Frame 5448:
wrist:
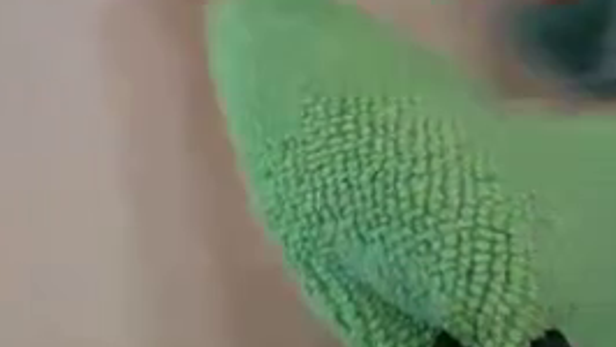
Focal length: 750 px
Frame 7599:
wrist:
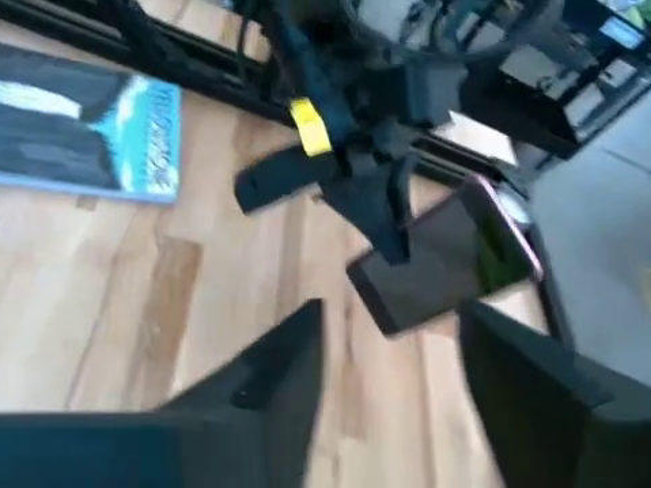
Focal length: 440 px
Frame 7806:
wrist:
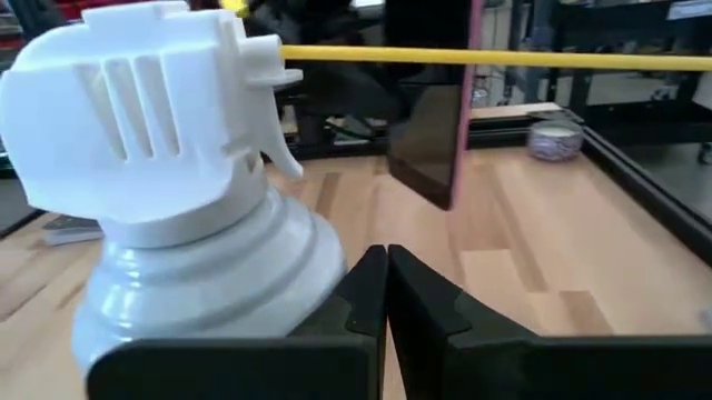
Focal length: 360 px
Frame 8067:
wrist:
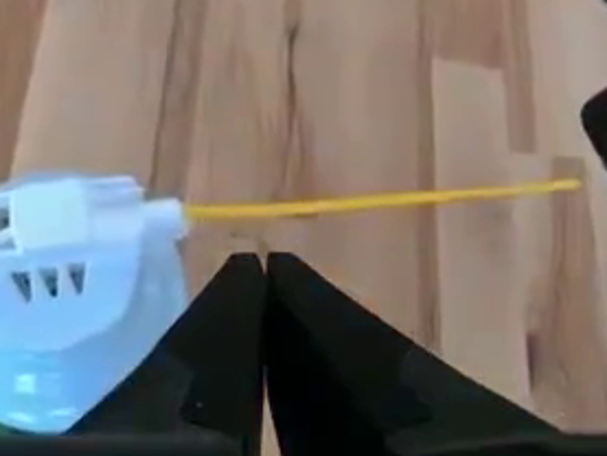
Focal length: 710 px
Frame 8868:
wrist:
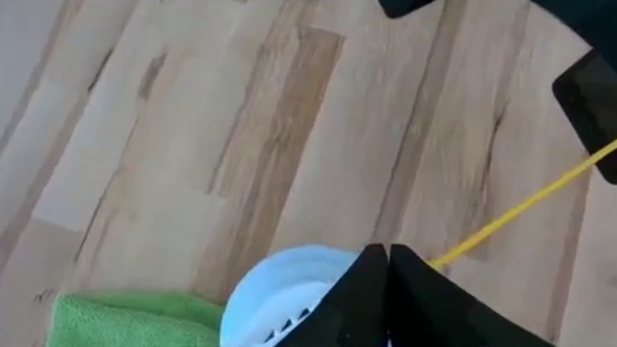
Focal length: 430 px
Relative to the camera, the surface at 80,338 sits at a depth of 27.7 centimetres.
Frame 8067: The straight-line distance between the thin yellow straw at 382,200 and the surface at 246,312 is 30.2 centimetres.
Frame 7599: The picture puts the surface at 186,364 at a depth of 32.6 centimetres.
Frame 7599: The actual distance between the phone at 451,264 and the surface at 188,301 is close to 20.4 centimetres.
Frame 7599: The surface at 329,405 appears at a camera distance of 35.2 centimetres.
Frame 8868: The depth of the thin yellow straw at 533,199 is 28.5 centimetres.
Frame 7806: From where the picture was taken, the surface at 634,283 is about 27.5 centimetres away.
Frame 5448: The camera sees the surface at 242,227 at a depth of 22.5 centimetres.
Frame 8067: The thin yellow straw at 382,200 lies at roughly 38.0 centimetres from the camera.
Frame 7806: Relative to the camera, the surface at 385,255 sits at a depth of 9.5 centimetres.
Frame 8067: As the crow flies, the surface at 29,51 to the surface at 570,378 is 31.8 centimetres.
